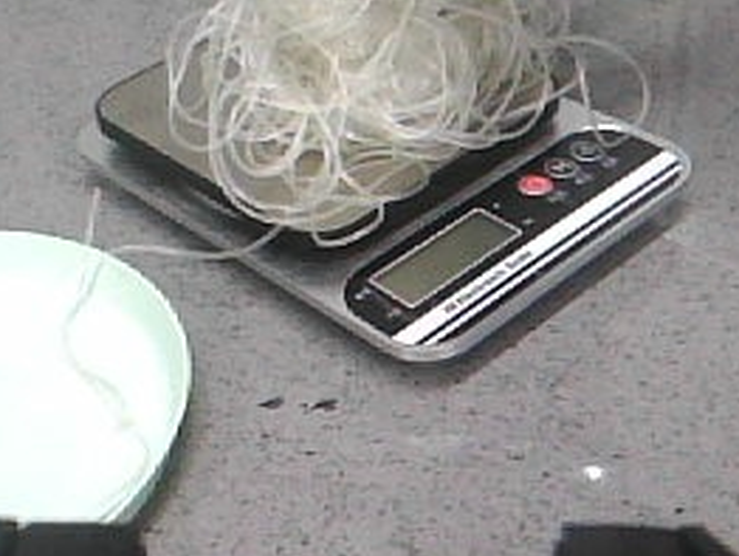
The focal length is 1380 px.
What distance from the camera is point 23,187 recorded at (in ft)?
1.824

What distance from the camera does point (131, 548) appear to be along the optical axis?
0.107 m

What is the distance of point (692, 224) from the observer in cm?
50.5

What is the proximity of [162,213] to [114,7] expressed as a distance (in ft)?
0.637

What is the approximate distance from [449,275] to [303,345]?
55 millimetres

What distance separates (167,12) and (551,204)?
10.62 inches

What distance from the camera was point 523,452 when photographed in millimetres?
419

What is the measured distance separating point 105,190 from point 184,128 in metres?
0.056

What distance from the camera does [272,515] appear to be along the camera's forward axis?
0.407m

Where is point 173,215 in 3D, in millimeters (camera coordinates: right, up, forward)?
(-71, 23, 501)

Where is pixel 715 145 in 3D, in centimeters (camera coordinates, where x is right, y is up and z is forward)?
(13.5, 5.2, 54.3)

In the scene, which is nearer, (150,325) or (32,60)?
(150,325)

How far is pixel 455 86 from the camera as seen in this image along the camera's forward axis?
18.31 inches

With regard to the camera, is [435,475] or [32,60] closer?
[435,475]

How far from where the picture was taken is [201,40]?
49.6 centimetres

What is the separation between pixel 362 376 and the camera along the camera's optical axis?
17.76 inches

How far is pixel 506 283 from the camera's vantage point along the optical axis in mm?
453

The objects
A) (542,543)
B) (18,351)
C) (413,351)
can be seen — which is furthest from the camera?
(18,351)

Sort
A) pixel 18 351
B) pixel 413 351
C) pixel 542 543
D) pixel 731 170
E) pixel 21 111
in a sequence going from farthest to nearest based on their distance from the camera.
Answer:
pixel 21 111 > pixel 731 170 > pixel 18 351 > pixel 413 351 > pixel 542 543

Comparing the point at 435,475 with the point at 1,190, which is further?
the point at 1,190

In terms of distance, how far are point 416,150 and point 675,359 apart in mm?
109

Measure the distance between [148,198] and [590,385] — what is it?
17.9 centimetres

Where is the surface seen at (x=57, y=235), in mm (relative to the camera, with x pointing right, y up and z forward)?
(-119, 16, 526)
